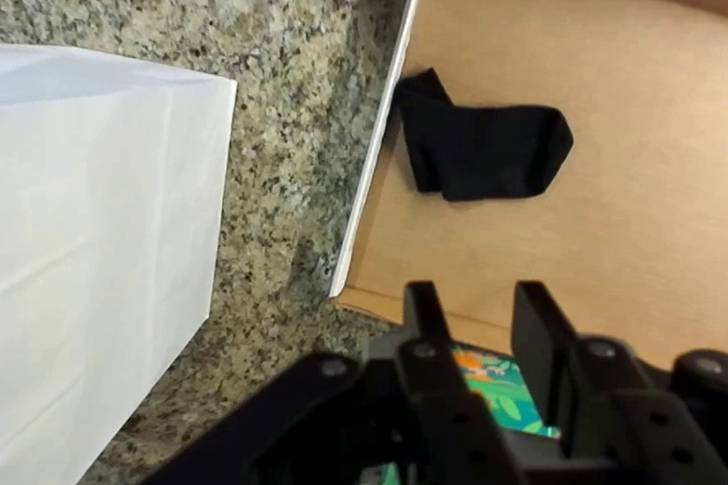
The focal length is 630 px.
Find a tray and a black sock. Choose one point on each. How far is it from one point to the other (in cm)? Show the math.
Tray: at (646, 214), depth ≈ 56.5 cm
Black sock: at (492, 153), depth ≈ 55.0 cm
Offset in the image plane ≈ 15.0 cm
Depth offset = 56.5 - 55.0 = 1.5 cm
Distance = √(offset in the image plane² + depth offset²) = √(15.0² + 1.5²) = 15.1 cm
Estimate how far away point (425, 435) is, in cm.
9.4
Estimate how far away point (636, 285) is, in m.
0.585
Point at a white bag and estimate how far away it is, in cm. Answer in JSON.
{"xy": [96, 239], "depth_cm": 33.9}
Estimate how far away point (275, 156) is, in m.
0.570
